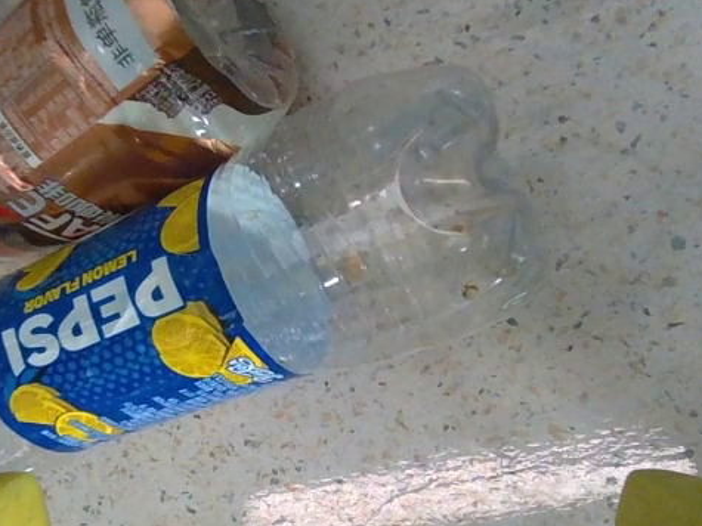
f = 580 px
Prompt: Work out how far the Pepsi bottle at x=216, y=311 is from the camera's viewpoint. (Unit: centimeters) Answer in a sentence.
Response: The Pepsi bottle at x=216, y=311 sits about 12.2 centimeters away.

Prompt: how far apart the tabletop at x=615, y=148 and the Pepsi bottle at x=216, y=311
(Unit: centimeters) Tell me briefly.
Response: Roughly 11.1 centimeters in a straight line.

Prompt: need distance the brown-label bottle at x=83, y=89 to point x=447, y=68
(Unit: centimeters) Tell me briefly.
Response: Estimated: 9.4 centimeters.

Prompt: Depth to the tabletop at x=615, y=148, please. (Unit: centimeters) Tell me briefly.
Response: Depth: 15.5 centimeters.

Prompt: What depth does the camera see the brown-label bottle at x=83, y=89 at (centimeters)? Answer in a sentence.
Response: Its depth is about 12.4 centimeters.

